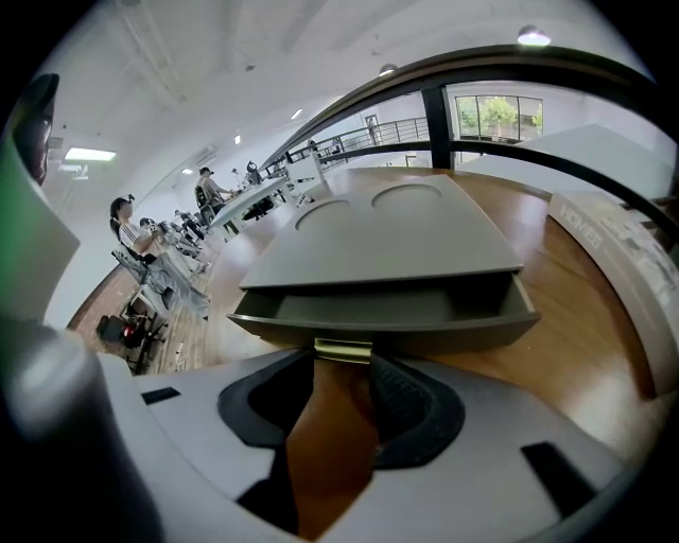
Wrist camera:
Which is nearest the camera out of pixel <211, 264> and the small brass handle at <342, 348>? the small brass handle at <342, 348>
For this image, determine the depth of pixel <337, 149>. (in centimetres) 460 centimetres
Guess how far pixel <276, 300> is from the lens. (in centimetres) 18 centimetres
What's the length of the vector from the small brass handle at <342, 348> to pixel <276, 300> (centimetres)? 11 centimetres
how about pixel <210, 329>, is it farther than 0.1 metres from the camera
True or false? true
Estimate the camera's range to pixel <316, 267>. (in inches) 5 inches
